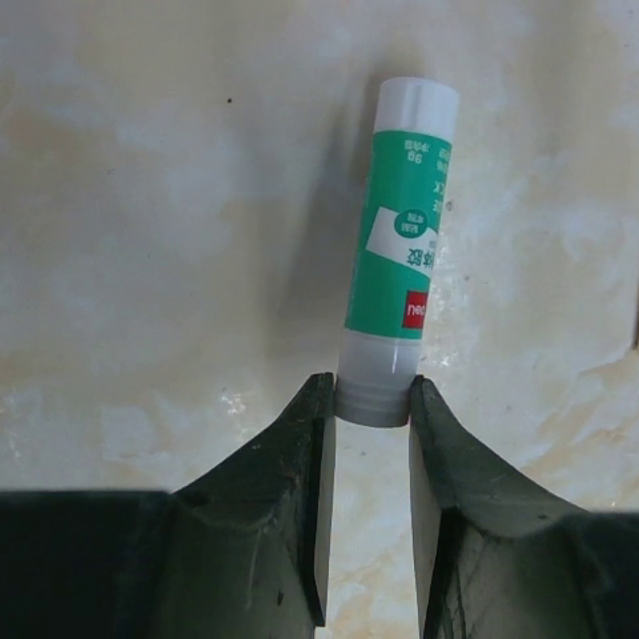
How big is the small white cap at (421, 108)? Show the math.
Actual span ≈ 1.8 cm
Opposite edges: (379, 102), (457, 113)
Apparent span = √((457 - 379)² + (113 - 102)²) = 79 px
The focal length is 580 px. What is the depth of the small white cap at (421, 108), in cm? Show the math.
Depth = focal length · actual span / apparent span = 580 · 1.8 / 79 = 13.2 cm
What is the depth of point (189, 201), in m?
0.141
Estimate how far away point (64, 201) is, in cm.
13.2
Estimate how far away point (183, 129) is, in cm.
13.5
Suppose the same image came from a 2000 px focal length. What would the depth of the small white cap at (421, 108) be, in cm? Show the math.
Depth = focal length · actual span / apparent span = 2000 · 1.8 / 79 = 45.6 cm
